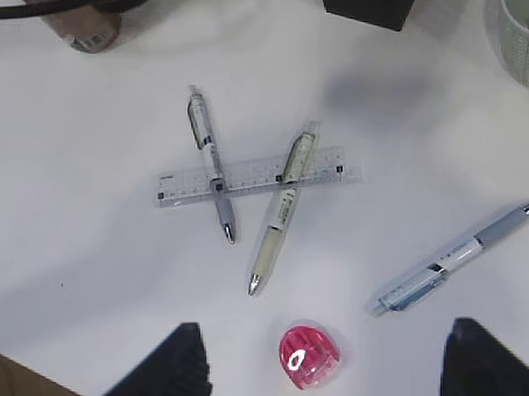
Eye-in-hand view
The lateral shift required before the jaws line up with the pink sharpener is 0.6 cm left.
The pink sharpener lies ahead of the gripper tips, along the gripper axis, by 22.7 cm.
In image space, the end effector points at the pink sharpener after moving down.
